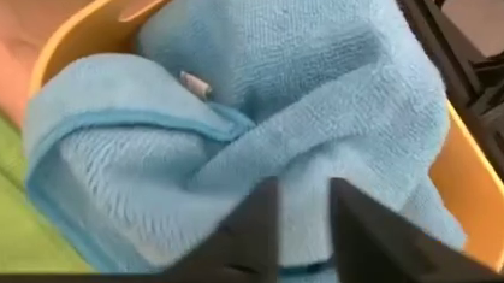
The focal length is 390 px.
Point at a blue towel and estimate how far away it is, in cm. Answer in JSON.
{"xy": [322, 108], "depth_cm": 12.6}
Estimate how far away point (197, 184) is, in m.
0.126
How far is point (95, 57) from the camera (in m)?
0.128
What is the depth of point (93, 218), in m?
0.124
